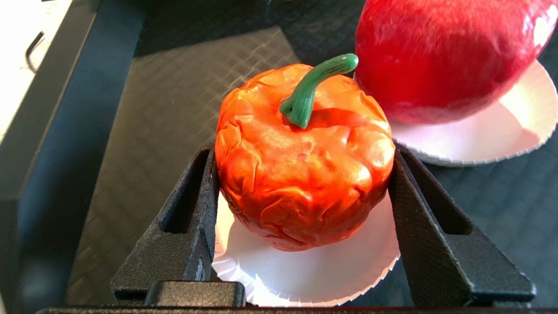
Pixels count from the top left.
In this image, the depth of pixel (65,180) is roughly 16.3 centimeters.
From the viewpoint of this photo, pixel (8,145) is 15.5 centimeters away.
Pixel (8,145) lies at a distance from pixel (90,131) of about 4.0 centimeters.
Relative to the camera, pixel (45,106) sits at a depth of 16.5 centimeters.
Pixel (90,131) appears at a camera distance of 18.1 centimeters.
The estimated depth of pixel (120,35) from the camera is 21.6 centimeters.
